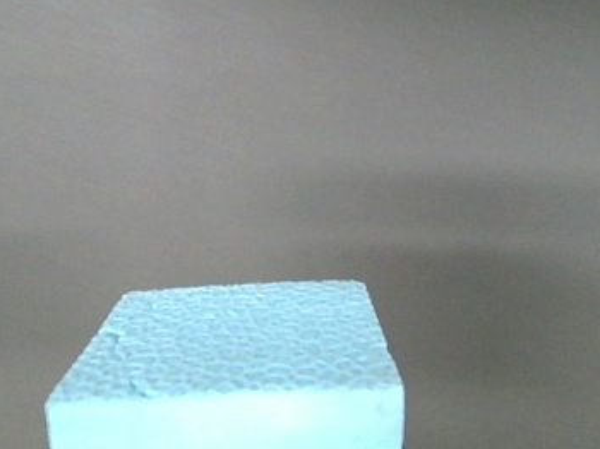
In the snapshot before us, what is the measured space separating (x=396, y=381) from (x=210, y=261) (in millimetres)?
268

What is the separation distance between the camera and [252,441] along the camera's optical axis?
0.11 m

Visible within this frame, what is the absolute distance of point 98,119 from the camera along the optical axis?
0.35 m

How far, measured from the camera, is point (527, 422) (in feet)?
1.27

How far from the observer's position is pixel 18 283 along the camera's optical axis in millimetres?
375

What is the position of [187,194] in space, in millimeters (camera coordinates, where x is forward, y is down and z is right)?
(363, -17, -61)

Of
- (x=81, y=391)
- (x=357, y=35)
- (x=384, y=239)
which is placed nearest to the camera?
(x=81, y=391)

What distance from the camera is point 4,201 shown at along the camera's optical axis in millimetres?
365

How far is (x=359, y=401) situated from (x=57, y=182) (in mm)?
296

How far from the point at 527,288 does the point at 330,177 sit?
0.414ft

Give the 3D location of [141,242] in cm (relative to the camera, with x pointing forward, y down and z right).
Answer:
(36.9, 1.0, -8.8)

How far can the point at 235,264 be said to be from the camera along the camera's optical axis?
1.216 feet

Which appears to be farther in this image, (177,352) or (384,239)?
(384,239)

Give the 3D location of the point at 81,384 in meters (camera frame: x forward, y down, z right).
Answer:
(0.112, 0.027, -0.037)

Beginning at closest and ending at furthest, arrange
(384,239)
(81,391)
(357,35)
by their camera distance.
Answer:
(81,391), (357,35), (384,239)

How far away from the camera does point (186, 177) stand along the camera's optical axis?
0.36 metres

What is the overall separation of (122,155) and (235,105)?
0.221ft

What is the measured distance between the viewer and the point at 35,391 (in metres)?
0.39

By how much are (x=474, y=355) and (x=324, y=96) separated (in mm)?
168

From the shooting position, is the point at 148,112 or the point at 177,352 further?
the point at 148,112

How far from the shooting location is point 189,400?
10.7cm
